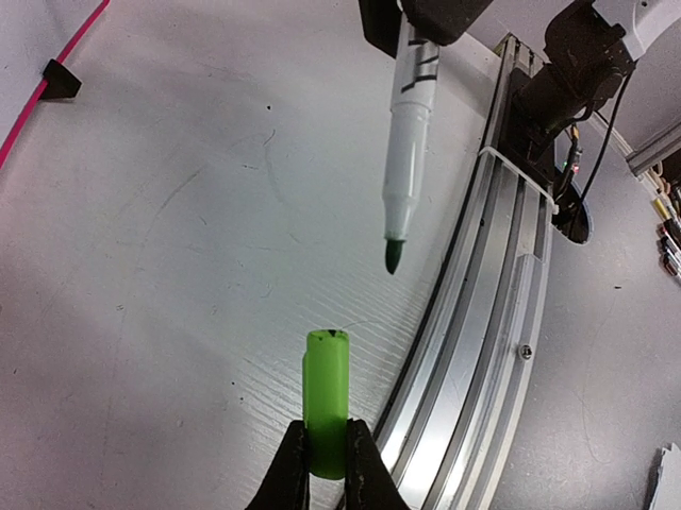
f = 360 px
Question: farther from camera: the point at x=292, y=219 or the point at x=246, y=58?
Answer: The point at x=246, y=58.

Question: farther from camera: the point at x=361, y=157 or the point at x=609, y=260?
Answer: The point at x=609, y=260.

Question: farther from camera: the point at x=210, y=155 or the point at x=623, y=186?
Answer: The point at x=623, y=186.

Question: Taking depth into account, what's the distance between the point at x=609, y=260 and the point at x=246, y=58? Roughly is fine. Spell it out.
Answer: Forty-one centimetres.

Question: Estimate how far from the lens the point at x=600, y=46 is. Roughly is fine. Spell it out.
Answer: Twenty-two centimetres.

Question: Measure how far the point at x=292, y=219 and the point at x=623, y=186 are from each other. Roughly is fine. Spell it out.
Answer: Fifty centimetres.

Question: How far would I have to move to get from the point at x=210, y=155 to the point at x=361, y=157 in a straight line? Roughly is fine. Spell it out.
Answer: Eleven centimetres.

